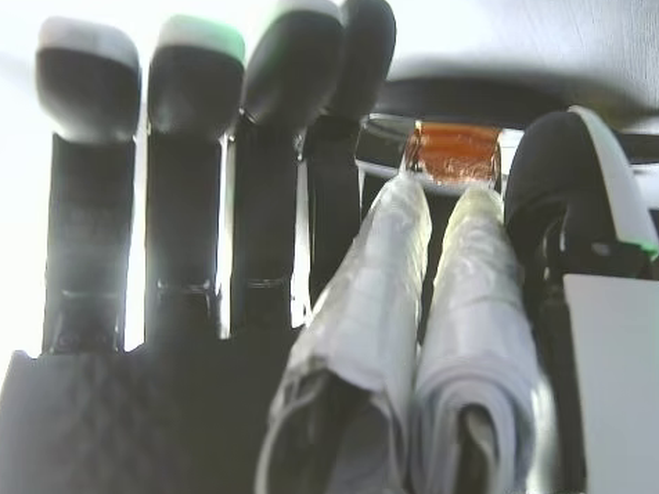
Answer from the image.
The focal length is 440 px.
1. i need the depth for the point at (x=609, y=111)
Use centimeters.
around 19.8 centimeters
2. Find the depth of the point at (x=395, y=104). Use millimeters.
around 192 millimeters
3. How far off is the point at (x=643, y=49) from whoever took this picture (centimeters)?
around 14.0 centimeters
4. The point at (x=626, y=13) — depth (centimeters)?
around 12.2 centimeters
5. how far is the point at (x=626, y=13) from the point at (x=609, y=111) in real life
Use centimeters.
around 8.7 centimeters
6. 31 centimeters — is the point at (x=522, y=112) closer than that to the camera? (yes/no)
yes
